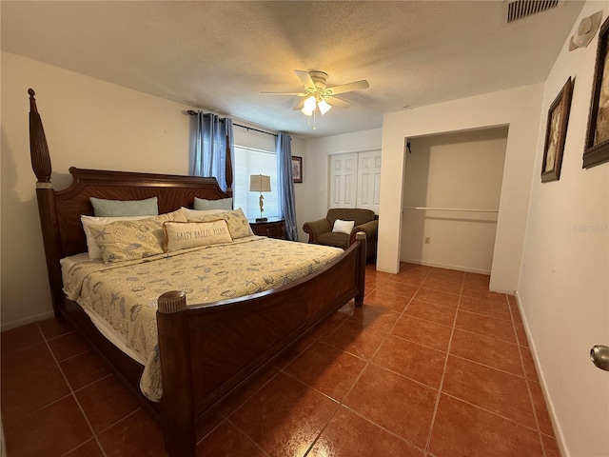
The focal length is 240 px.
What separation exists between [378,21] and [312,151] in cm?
356

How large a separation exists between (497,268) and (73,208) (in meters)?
4.43

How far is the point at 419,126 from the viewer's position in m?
3.12

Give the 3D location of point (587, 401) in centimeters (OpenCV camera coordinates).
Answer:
(112, 68, 96)

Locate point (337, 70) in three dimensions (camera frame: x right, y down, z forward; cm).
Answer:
(29, -139, 214)

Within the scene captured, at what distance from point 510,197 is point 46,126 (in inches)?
183

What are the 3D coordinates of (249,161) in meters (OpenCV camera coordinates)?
(-0.92, -1.13, 4.08)

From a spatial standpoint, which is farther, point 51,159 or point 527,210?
point 527,210

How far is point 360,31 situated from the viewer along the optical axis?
1.64 m

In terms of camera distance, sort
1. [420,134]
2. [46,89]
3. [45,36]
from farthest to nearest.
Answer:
[420,134] → [46,89] → [45,36]

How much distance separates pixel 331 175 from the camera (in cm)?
498

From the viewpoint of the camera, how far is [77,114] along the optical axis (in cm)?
230

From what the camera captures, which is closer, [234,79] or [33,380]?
[33,380]

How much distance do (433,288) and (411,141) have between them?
7.56 ft

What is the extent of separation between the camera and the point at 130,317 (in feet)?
3.96

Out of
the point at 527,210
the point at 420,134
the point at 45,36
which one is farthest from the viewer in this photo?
the point at 420,134

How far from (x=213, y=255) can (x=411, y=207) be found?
3.19 meters

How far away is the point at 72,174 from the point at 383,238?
3630 millimetres

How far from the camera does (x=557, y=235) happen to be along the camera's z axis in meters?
1.58

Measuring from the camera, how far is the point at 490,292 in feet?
9.44

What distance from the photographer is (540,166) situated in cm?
230

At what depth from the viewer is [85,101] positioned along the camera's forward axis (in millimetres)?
2326

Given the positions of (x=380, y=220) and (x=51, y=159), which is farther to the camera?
(x=380, y=220)
